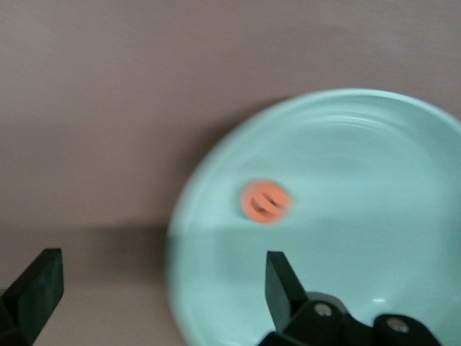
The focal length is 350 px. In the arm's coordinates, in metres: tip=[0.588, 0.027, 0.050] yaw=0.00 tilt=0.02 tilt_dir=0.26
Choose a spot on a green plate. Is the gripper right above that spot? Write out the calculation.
Green plate: at (372, 164)
Where the gripper would land: (169, 219)
Error right in the picture ≈ 0.123 m
Error up in the picture ≈ 0.034 m
Picture right, in the arm's axes = (cos(yaw), sin(yaw)) = (cos(0.00), sin(0.00)) = (1.000, 0.000)
Picture up, in the arm's axes = (-sin(yaw), cos(yaw)) = (0.000, 1.000)
Move = error right × picture right + error up × picture up = 0.123 × (1.000, 0.000) + 0.034 × (0.000, 1.000) = (0.123, 0.034) m
Target = tip + move = (0.588, 0.027) + (0.123, 0.034) = (0.711, 0.061) m
Distance to move = √(0.123² + 0.034²) = 0.128 m
Lined up (within 0.02 m)? 0.128 ≥ 0.02, so no
